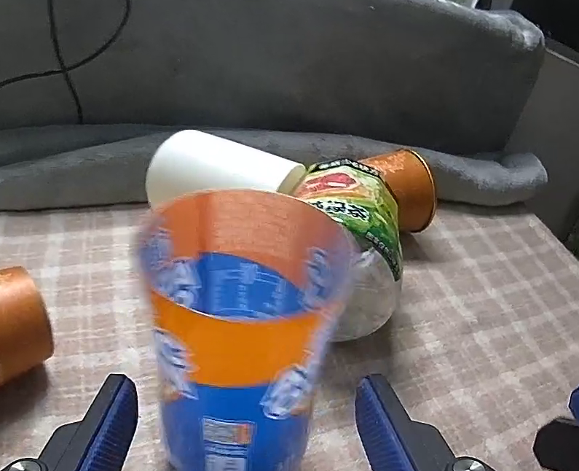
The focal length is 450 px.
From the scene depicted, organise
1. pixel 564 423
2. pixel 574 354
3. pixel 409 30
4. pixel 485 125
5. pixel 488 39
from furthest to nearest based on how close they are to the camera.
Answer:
pixel 485 125, pixel 488 39, pixel 409 30, pixel 574 354, pixel 564 423

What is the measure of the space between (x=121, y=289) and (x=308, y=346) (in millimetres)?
185

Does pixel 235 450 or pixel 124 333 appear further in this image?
pixel 124 333

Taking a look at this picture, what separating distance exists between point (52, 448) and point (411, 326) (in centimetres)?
25.4

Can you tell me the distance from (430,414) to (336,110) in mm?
274

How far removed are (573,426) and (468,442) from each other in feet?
0.402

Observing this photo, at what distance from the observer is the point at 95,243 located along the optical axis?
291 millimetres

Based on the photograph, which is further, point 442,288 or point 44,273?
point 442,288

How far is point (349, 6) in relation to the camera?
0.342 m

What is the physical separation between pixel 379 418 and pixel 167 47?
309mm

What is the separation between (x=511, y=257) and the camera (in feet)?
1.285

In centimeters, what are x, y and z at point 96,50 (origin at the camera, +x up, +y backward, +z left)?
(14.0, -29.1, 13.9)

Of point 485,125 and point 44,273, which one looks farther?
point 485,125

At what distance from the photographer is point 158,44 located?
0.309 meters

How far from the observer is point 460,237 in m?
0.398

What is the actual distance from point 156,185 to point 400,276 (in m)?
0.169

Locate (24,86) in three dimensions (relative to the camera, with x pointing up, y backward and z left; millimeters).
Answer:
(118, -285, 198)

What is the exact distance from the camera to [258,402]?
0.120 m

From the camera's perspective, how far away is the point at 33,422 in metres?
0.178

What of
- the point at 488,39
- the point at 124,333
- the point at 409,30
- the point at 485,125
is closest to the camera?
the point at 124,333

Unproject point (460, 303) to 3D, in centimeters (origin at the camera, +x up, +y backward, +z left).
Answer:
(-5.0, -32.2, -13.1)

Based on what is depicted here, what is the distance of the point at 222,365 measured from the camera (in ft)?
0.359

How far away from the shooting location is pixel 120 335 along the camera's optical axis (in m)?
0.236
